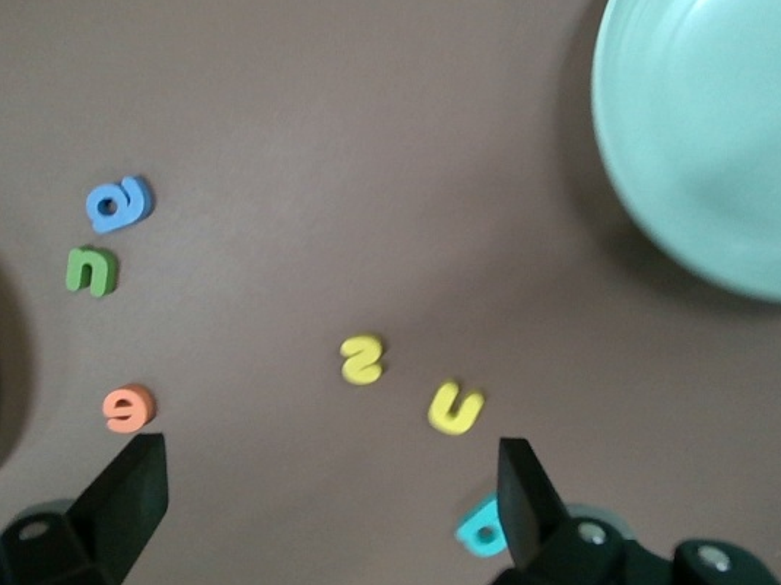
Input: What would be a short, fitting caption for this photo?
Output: Colorful toy letters scattered near a gripper
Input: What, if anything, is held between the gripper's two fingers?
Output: Nothing; the gripper is open
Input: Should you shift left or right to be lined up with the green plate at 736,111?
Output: The side of the gripper that the green plate at 736,111 is on is the right.
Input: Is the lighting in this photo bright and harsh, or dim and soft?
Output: Dim and soft
